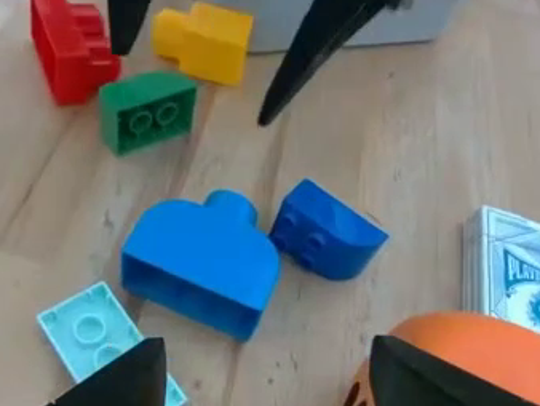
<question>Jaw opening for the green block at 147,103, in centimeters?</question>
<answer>Just about 3.6 centimeters.</answer>
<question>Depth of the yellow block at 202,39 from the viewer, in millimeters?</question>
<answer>Looks like 300 millimeters.</answer>
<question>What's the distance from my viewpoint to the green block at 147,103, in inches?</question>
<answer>Around 10.2 inches.</answer>
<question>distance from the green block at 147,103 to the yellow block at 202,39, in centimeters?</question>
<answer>~7.0 centimeters</answer>
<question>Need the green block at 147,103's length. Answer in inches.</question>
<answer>About 2.0 inches, I think.</answer>
